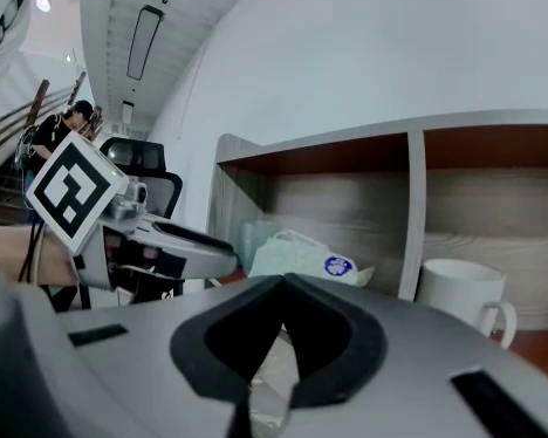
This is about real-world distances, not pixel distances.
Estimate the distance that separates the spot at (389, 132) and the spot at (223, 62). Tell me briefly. approx 1.008 metres
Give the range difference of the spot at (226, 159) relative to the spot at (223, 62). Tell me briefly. Estimated -0.404 metres.
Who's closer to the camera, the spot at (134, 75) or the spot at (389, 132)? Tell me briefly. That would be the spot at (389, 132).
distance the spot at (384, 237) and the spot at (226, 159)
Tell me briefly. I get 0.277 metres.
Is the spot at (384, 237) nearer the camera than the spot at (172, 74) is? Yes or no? yes
